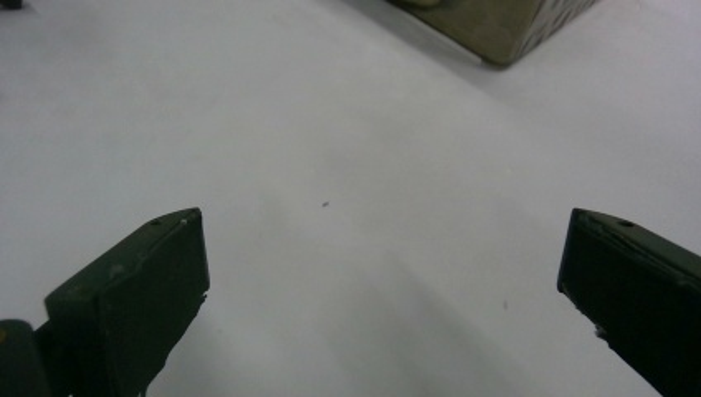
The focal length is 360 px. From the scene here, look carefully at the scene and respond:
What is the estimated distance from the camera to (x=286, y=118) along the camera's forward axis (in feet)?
0.605

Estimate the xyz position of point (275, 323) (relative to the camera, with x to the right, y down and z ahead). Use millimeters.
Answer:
(-28, 47, 133)

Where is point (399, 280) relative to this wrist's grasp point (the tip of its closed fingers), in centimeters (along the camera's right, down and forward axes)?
(1.1, 2.6, 3.0)

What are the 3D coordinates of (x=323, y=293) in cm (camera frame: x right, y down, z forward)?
(-1.0, 3.7, 13.9)

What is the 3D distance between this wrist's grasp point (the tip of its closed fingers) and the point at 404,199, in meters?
0.052

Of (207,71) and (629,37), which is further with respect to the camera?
(629,37)

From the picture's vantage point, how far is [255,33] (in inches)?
8.61

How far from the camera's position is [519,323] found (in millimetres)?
136

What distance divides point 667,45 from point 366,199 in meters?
0.223

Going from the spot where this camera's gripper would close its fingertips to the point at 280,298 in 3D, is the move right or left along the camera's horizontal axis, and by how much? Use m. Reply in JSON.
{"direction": "left", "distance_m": 0.035}

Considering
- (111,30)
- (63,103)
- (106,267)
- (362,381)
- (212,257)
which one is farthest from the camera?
(111,30)

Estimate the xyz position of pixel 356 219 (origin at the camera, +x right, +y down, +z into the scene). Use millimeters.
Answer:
(3, 9, 156)

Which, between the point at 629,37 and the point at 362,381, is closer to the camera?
the point at 362,381

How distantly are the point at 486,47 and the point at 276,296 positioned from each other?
172 mm

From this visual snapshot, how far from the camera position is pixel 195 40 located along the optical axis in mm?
214

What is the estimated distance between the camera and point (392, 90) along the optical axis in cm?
19.7

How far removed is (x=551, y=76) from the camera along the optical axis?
0.206 m

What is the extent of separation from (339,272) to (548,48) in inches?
7.50

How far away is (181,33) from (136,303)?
0.206 metres

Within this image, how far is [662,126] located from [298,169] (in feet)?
0.630

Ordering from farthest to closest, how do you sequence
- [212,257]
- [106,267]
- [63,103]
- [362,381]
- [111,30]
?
[111,30]
[63,103]
[212,257]
[362,381]
[106,267]

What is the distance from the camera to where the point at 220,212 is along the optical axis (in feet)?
0.511

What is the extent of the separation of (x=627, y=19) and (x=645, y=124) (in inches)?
3.90

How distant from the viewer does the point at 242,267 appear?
0.143m

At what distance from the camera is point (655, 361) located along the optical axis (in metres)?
0.066

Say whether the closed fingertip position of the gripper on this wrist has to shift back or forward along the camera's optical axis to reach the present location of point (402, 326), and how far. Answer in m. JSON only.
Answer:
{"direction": "forward", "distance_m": 0.021}

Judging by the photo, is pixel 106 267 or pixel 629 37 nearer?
pixel 106 267
